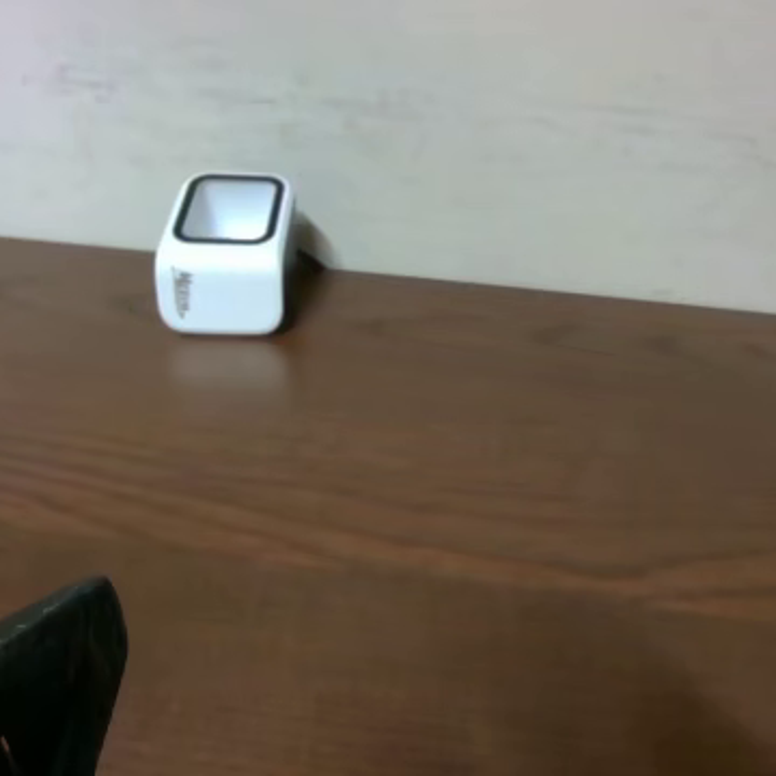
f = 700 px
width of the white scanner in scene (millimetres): 89
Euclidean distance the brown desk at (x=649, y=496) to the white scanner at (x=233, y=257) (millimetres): 311
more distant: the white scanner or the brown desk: white scanner
